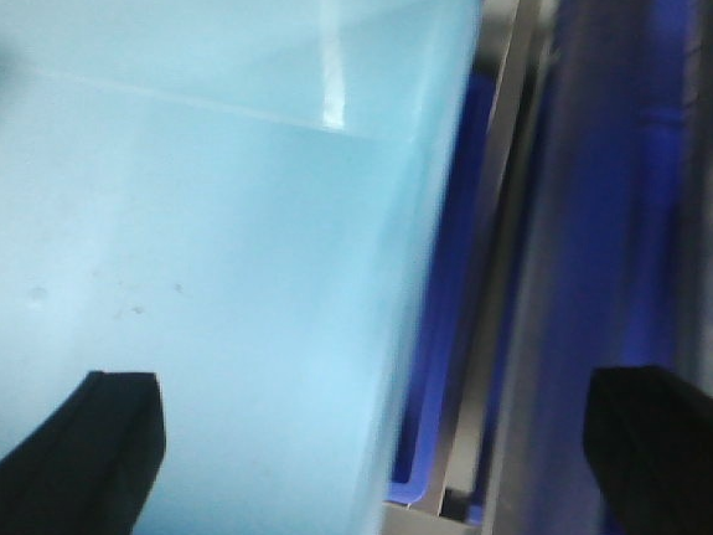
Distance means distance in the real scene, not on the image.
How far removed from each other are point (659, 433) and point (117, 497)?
80 mm

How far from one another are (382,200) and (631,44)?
14.1 cm

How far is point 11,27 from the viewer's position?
0.274 meters

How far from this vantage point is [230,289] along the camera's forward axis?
273mm

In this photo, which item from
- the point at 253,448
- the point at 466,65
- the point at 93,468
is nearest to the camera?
the point at 93,468

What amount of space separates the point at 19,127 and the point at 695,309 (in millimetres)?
331

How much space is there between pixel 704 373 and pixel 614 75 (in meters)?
0.140

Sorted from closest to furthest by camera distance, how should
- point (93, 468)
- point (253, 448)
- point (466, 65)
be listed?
point (93, 468), point (466, 65), point (253, 448)

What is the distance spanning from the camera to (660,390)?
3.86 inches

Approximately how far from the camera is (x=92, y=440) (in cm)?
9.2

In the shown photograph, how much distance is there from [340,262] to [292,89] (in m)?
0.080

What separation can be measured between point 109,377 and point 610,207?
210 mm

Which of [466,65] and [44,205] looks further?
[44,205]

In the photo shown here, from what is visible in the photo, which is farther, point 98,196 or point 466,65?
point 98,196

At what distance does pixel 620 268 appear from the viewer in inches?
9.58

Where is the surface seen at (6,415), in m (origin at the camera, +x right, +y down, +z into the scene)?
(-0.146, 0.062, 0.265)

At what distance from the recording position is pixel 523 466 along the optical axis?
23.6 centimetres

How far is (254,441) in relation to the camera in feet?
0.842

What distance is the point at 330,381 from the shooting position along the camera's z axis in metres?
0.261

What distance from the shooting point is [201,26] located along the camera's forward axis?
0.814 feet

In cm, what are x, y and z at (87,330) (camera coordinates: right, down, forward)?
(-11.7, 2.7, 27.4)

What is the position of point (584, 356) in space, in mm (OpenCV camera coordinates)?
(89, 35, 239)
